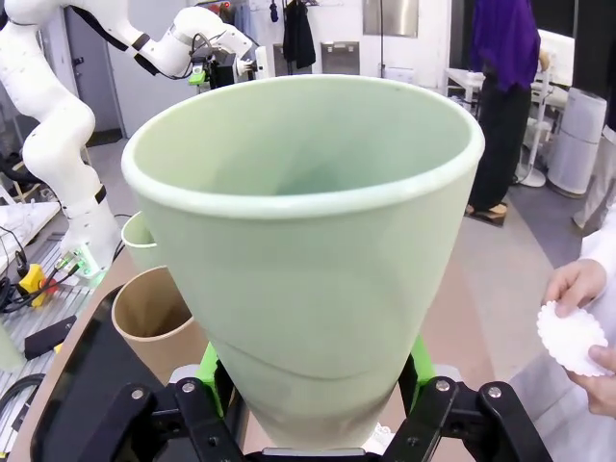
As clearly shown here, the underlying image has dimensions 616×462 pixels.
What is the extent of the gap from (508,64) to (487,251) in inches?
41.16

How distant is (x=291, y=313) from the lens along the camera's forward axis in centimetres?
6.3

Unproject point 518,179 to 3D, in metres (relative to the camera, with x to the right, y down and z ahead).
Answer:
(1.608, -0.483, 2.401)

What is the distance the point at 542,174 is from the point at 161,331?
2.99m

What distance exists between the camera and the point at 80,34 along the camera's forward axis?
124.13 inches

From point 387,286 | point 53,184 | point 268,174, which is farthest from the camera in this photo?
point 53,184

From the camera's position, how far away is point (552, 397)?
0.40 meters

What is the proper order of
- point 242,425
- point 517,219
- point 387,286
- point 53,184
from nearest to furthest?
point 387,286 < point 242,425 < point 53,184 < point 517,219

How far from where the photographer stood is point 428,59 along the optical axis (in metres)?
3.41

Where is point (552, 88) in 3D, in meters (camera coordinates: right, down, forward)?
(2.036, -1.302, 2.282)

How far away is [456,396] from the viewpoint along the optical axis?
9.2 centimetres

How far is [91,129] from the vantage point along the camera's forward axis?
0.67 meters

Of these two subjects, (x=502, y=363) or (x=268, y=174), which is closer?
(x=268, y=174)

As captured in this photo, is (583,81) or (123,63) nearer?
(583,81)

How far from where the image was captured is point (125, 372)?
1.227 feet

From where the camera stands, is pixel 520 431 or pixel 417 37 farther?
pixel 417 37

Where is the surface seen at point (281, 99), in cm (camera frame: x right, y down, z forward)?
(-1.0, -4.6, 10.6)

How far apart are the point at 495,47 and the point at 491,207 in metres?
1.02

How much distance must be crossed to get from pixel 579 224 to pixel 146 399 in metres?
2.68

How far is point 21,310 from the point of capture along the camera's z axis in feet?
2.12

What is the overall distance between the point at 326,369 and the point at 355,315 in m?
0.02

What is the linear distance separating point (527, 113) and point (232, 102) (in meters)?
2.12

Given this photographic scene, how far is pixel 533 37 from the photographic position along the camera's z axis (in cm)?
130.7
